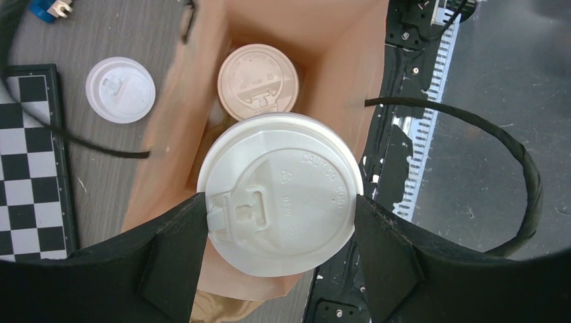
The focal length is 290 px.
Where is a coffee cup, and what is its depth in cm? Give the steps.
Location: (283, 188)
Edge pixels: (261, 115), (301, 272)
Apparent size = √((301 - 261)² + (272 - 115)²) = 162 px
Real size ≈ 8.5 cm
Distance from the camera = focal length · real size / apparent size = 290 · 8.5 / 162 = 15.2 cm
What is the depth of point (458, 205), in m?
0.463
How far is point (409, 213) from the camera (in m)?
0.460
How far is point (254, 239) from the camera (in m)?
0.149
